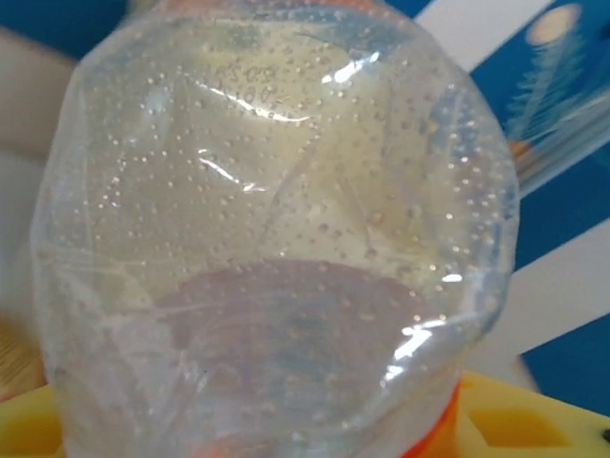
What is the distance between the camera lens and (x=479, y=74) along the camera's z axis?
23.06 inches

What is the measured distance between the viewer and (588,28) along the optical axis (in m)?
0.577

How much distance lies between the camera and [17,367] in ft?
0.999

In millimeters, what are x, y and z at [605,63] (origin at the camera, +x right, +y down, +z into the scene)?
(391, -216, 641)

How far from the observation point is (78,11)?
0.379 metres

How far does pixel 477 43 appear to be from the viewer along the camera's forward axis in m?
0.544

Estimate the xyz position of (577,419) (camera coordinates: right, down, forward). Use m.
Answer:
(0.037, 0.026, 0.070)

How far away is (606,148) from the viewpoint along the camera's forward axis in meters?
0.728

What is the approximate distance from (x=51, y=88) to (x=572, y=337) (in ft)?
2.397

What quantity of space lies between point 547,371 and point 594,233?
0.683ft

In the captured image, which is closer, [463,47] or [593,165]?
[463,47]

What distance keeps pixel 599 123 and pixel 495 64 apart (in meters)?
0.251

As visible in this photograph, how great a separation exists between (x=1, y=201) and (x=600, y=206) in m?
0.764

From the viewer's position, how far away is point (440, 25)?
1.660 ft

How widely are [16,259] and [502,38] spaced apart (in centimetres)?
55.0

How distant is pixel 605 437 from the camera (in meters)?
0.066

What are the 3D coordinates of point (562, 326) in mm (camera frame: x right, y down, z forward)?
(368, 139, 723)

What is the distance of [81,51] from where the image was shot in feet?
1.338

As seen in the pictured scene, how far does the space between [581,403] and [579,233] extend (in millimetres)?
234
